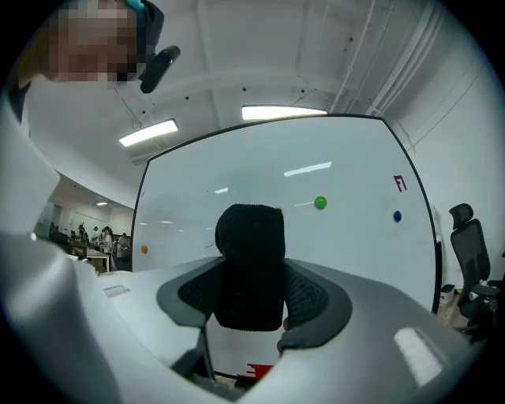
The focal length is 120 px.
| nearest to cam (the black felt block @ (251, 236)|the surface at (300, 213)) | the black felt block @ (251, 236) |
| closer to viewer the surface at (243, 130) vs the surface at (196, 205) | the surface at (196, 205) |
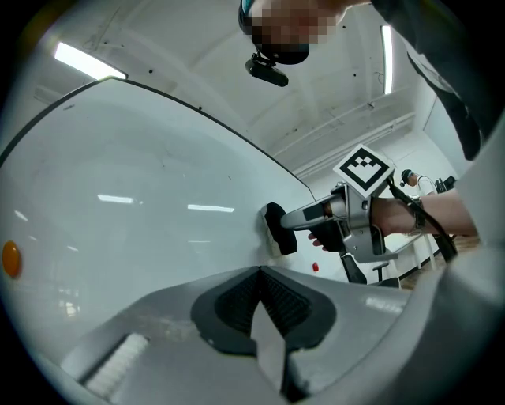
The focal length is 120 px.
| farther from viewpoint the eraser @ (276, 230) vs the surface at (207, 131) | the surface at (207, 131) |
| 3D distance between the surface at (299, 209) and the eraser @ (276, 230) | 2.3 inches |
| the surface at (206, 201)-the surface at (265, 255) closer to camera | the surface at (206, 201) |
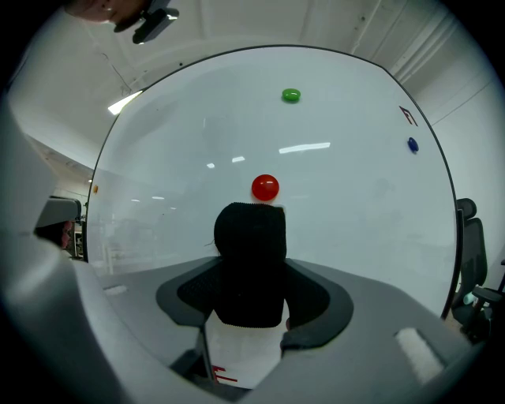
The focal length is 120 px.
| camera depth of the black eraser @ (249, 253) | 3.5 inches |
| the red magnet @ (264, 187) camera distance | 4.9 inches |
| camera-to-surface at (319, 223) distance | 4.6 inches |
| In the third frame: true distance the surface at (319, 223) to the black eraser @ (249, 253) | 3.2 inches |
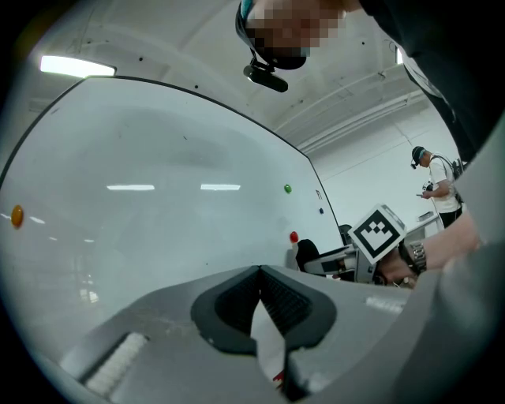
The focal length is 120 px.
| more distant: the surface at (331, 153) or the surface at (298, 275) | the surface at (331, 153) |
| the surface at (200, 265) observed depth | 5.8 inches |
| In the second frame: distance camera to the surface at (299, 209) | 7.2 inches |
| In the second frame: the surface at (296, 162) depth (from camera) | 97.2 inches |
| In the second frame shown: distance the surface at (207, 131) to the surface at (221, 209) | 9.6 inches |
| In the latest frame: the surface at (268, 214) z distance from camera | 10.9 inches |
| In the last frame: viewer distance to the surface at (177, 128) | 8.2 inches |
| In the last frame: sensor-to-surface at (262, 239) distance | 9.2 inches |
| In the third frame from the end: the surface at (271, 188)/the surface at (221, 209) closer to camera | the surface at (221, 209) |
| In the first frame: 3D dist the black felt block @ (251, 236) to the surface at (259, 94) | 102.9 inches |
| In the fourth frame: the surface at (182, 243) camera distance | 5.7 inches |
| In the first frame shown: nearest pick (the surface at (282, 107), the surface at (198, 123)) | the surface at (282, 107) |
